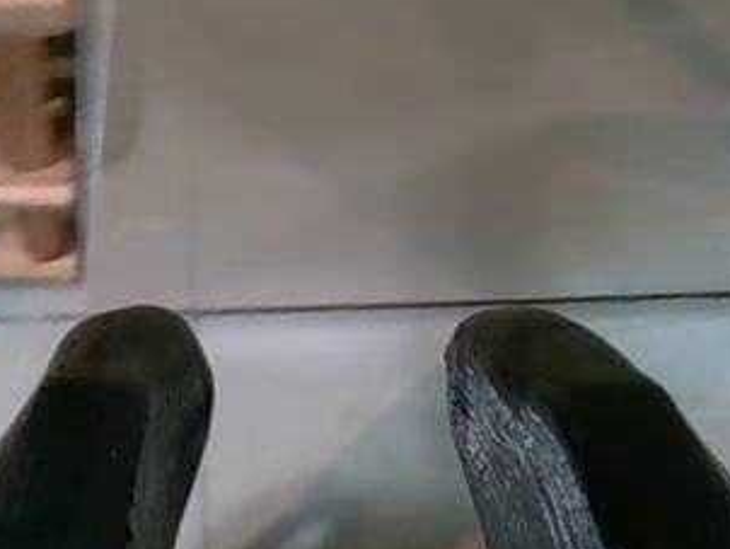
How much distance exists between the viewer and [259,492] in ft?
2.176

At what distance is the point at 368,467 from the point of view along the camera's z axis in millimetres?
682

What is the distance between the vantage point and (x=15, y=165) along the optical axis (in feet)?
1.166

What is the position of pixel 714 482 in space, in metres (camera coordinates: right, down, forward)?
(0.024, 0.014, 0.072)

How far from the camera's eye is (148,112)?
0.249 meters

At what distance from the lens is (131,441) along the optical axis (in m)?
0.071

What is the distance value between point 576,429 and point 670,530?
1.1 centimetres

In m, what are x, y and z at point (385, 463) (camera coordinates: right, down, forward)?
(0.013, 0.129, 0.685)

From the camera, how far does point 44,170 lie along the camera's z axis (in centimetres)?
35.9

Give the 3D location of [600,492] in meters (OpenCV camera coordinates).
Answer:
(0.016, 0.015, 0.070)

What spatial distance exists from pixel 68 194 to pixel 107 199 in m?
0.042

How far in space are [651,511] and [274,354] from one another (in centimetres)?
61.0

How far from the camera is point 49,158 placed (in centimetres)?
35.5

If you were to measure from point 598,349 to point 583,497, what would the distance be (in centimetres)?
2.1

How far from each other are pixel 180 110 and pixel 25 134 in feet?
0.365

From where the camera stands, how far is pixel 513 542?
0.092 metres

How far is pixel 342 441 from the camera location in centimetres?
67.9

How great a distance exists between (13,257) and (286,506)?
0.257 m
